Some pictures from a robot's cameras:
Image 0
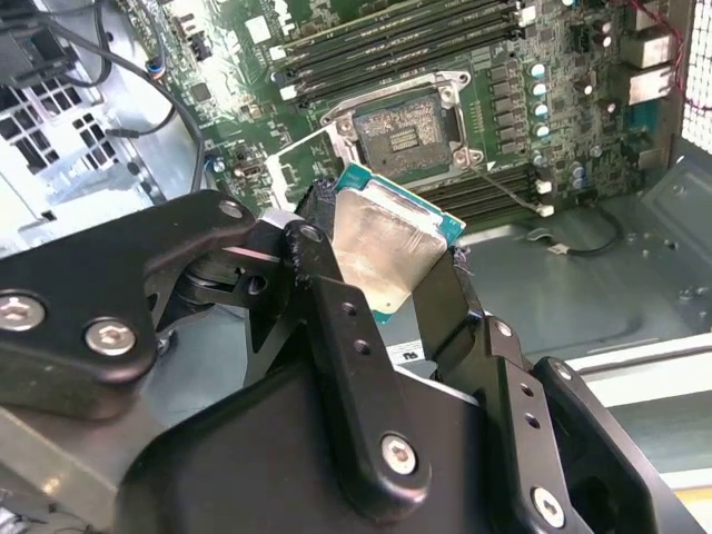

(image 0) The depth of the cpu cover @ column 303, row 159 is 320 millimetres.
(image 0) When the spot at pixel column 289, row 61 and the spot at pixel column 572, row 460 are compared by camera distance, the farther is the spot at pixel column 289, row 61.
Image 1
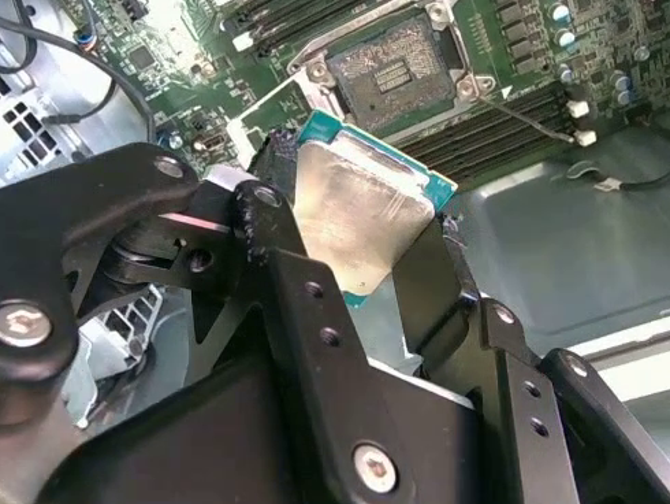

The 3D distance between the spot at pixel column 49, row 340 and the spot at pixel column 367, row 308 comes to 258 millimetres.
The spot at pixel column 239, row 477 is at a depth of 61 millimetres.
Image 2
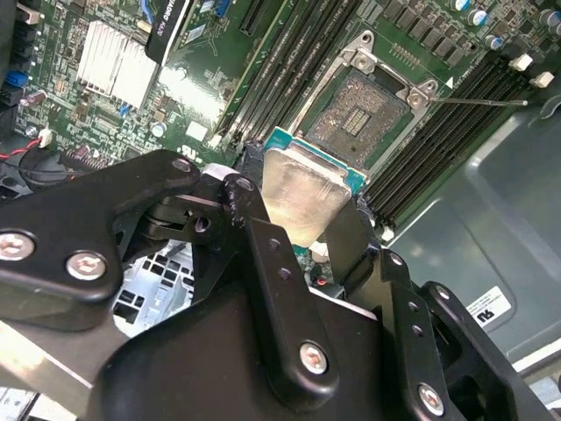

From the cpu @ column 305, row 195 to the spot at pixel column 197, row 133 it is 141 millimetres.
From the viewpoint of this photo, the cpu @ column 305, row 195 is 149 millimetres away.
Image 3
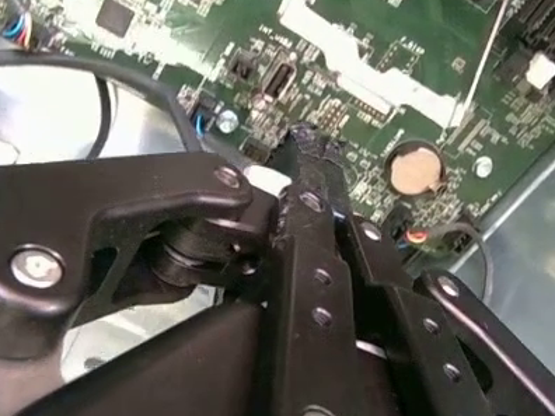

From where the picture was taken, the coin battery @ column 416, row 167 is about 212 millimetres away.
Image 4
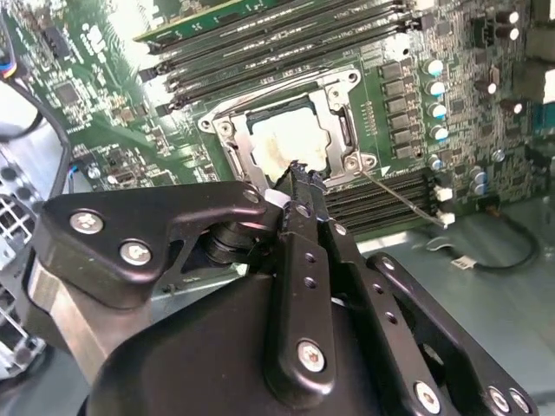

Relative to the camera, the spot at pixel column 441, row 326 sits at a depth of 96 millimetres.
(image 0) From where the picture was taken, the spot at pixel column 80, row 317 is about 61 millimetres away.
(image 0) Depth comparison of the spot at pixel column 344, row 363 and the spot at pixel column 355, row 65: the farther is the spot at pixel column 355, row 65.
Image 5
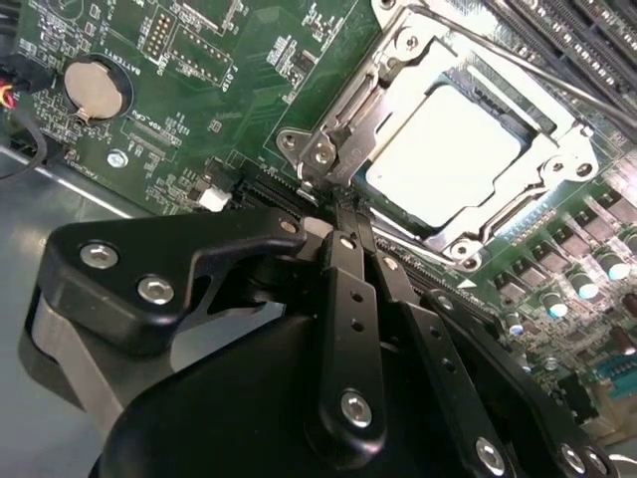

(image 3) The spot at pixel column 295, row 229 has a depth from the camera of 111 millimetres.
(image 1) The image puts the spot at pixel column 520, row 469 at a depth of 76 millimetres.
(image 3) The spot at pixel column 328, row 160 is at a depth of 159 millimetres.
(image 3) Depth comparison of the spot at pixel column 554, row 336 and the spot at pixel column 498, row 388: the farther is the spot at pixel column 554, row 336.
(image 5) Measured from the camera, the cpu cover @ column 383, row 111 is 131 millimetres away.
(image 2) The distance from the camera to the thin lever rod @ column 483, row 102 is 238 millimetres.
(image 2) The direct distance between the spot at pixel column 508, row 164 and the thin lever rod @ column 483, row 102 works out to 46 millimetres.
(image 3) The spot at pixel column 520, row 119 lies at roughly 208 millimetres from the camera.
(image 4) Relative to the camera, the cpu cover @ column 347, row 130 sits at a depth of 213 millimetres.
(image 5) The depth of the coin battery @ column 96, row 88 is 135 millimetres.
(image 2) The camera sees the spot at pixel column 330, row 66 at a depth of 228 millimetres.
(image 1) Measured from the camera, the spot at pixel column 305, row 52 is 295 millimetres away.
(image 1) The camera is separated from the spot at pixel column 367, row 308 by 312 millimetres.
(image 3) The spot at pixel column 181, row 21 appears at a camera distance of 190 millimetres.
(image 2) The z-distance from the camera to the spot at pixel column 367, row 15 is 212 millimetres.
